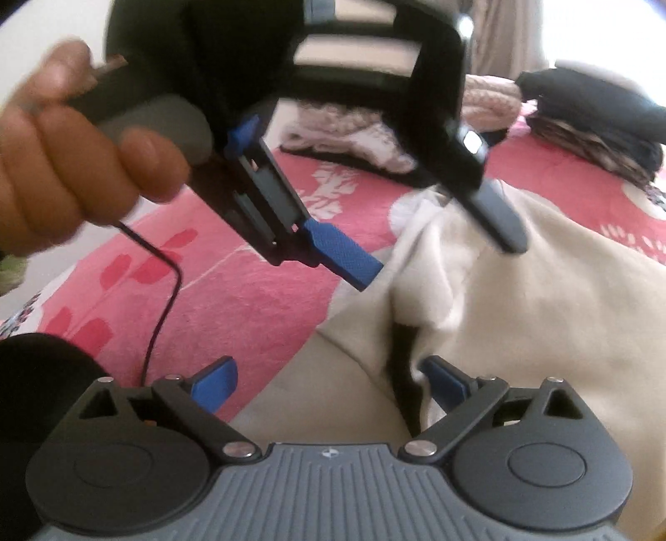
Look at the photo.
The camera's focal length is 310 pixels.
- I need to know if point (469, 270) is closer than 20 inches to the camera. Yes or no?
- Yes.
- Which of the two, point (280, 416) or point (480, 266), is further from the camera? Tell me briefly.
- Point (480, 266) sits farther back.
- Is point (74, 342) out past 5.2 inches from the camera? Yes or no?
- Yes.
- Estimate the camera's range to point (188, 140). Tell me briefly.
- Close to 3.5 inches.
